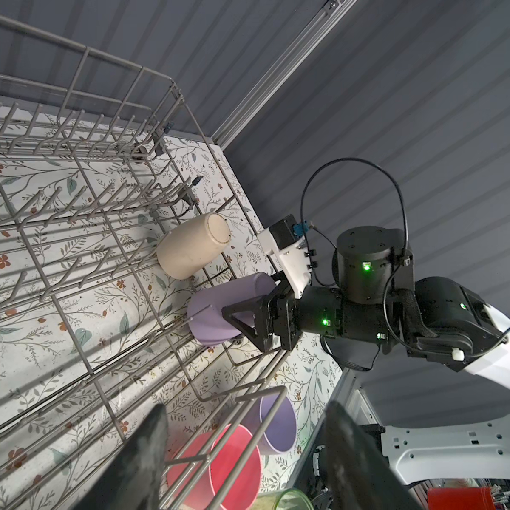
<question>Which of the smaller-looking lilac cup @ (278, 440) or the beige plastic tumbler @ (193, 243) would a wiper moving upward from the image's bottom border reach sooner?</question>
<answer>the smaller-looking lilac cup</answer>
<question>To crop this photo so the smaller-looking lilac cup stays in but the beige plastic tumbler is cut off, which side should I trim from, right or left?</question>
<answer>left</answer>
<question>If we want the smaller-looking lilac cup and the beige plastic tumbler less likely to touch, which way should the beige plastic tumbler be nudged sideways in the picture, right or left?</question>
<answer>left</answer>
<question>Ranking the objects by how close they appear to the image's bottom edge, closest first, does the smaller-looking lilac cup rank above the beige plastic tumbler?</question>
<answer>yes</answer>
